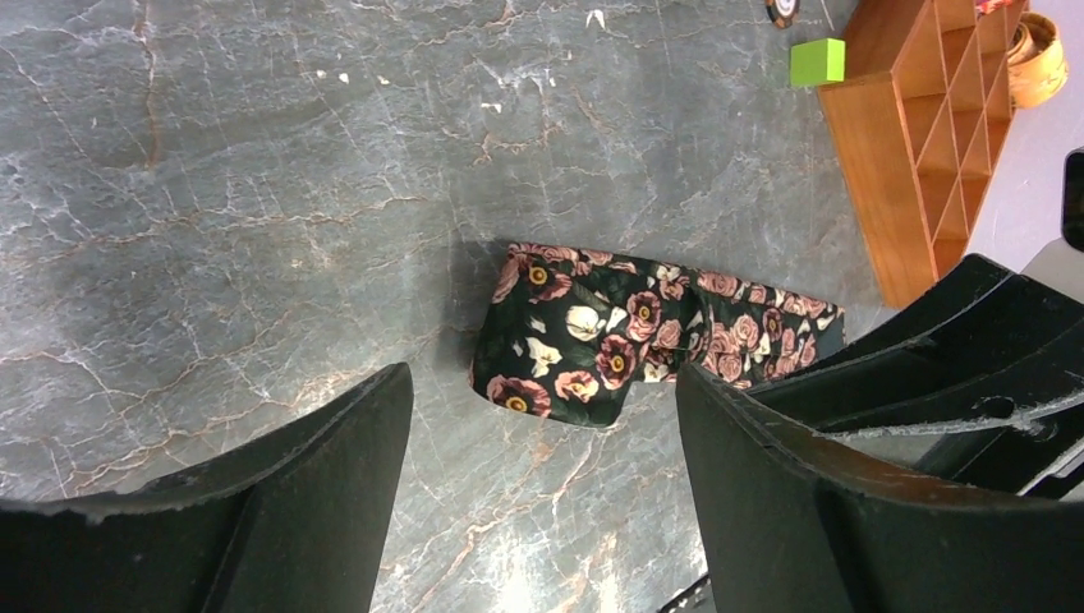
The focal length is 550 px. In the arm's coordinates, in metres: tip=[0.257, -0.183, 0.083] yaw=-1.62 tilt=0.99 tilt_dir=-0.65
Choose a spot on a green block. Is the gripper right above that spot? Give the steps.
Green block: at (818, 56)
Where the gripper would land: (414, 340)
Error right in the picture ≈ 0.271 m
Error up in the picture ≈ 0.152 m
Picture right, in the arm's axes = (cos(yaw), sin(yaw)) = (cos(-1.62), sin(-1.62)) = (-0.049, -0.999)
Picture up, in the arm's axes = (-sin(yaw), cos(yaw)) = (0.999, -0.049)
Move = error right * picture right + error up * picture up = 0.271 * (-0.049, -0.999) + 0.152 * (0.999, -0.049) = (0.139, -0.278) m
New position = tip + move = (0.257, -0.183) + (0.139, -0.278) = (0.396, -0.461) m
Length of the move = sqrt(0.139^2 + (-0.278)^2) = 0.311 m
Lined up (within 0.02 m)? 0.311 >= 0.02, so no
